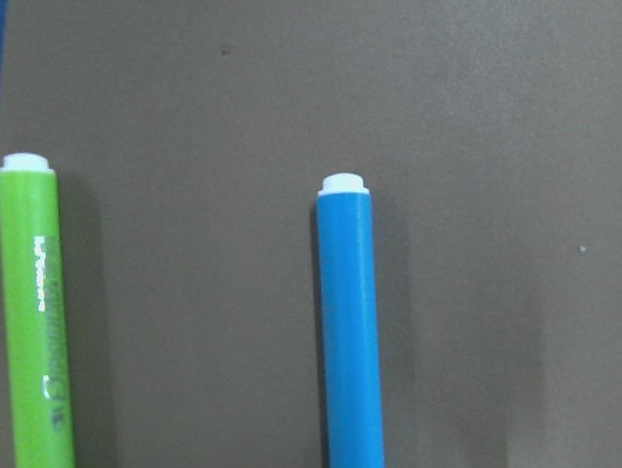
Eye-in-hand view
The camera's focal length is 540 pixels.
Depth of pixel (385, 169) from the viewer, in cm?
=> 16.7 centimeters
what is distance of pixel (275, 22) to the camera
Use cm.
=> 17.1 centimeters
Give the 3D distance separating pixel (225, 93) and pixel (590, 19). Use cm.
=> 11.8 centimeters
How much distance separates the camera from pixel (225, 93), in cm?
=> 17.0 centimeters
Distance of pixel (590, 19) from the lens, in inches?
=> 6.6 inches
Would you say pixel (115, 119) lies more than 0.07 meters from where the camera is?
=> yes
